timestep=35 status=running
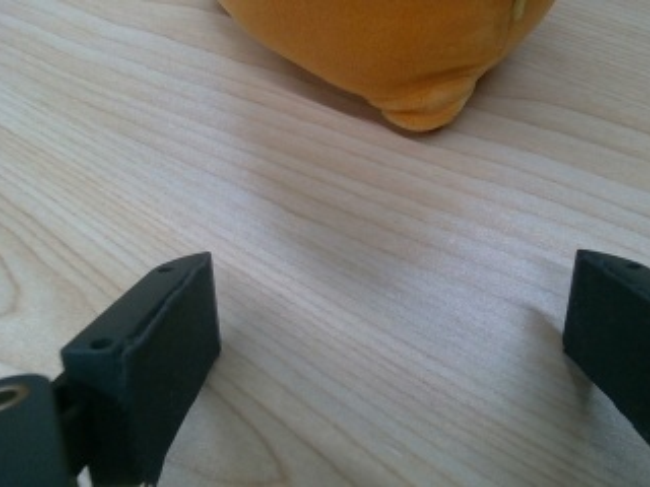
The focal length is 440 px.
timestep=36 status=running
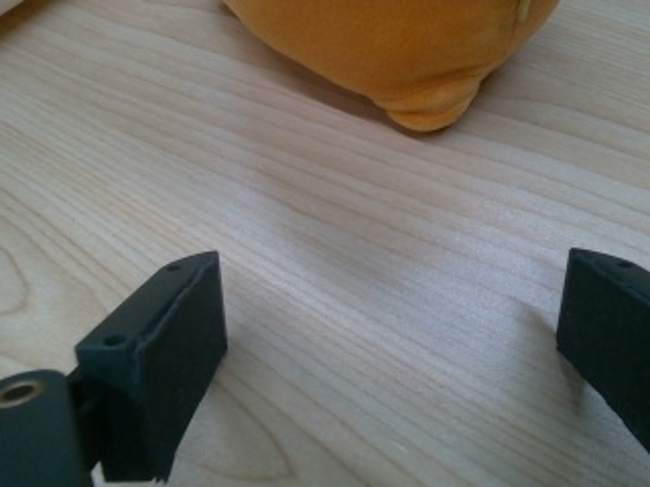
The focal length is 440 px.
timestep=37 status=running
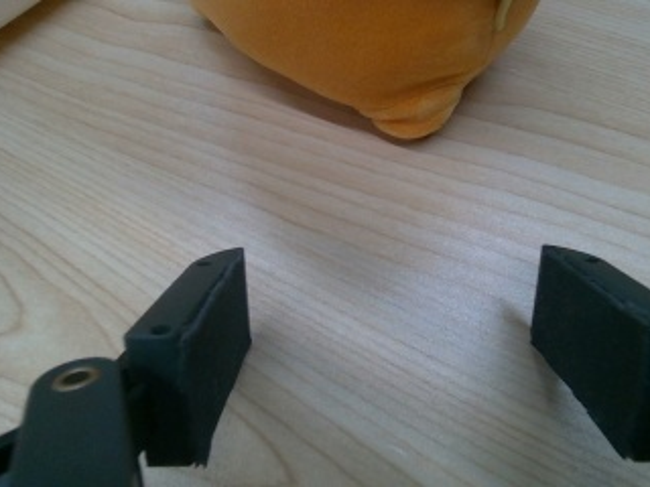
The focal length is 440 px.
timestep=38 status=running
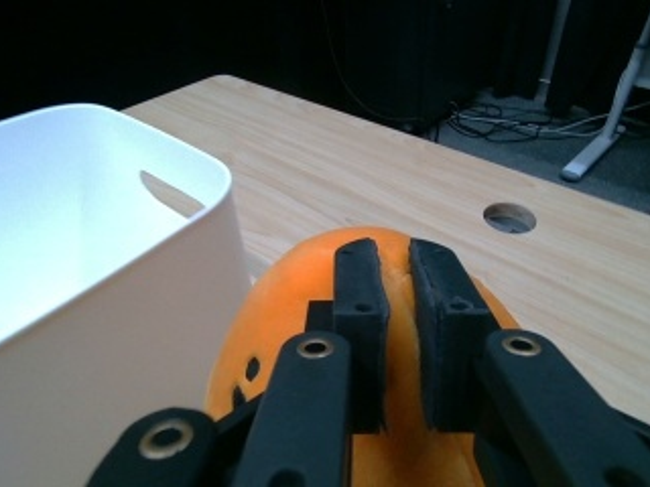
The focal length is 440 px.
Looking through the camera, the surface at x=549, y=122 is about 1.949 m away.
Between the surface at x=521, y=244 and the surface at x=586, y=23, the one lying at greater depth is the surface at x=586, y=23.
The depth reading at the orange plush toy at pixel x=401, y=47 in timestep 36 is 0.105 m.
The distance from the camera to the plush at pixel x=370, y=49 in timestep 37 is 0.106 m.
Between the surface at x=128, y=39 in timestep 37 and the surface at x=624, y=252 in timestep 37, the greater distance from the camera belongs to the surface at x=128, y=39 in timestep 37.
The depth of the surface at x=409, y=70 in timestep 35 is 0.109 m.
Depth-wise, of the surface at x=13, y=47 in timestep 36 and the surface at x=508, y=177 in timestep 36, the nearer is the surface at x=508, y=177 in timestep 36.
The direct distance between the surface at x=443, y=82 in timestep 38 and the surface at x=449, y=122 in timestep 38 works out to 0.232 m.
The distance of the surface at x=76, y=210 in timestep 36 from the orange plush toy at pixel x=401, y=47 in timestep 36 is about 0.098 m.
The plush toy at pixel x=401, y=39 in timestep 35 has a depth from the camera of 0.101 m.
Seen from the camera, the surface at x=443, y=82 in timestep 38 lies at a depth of 1.823 m.
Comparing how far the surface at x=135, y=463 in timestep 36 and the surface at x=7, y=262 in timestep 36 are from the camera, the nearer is the surface at x=135, y=463 in timestep 36.
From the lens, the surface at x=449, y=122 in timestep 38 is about 2.005 m away.
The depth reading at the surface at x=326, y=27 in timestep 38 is 1.700 m.
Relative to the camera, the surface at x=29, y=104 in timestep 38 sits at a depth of 1.266 m.
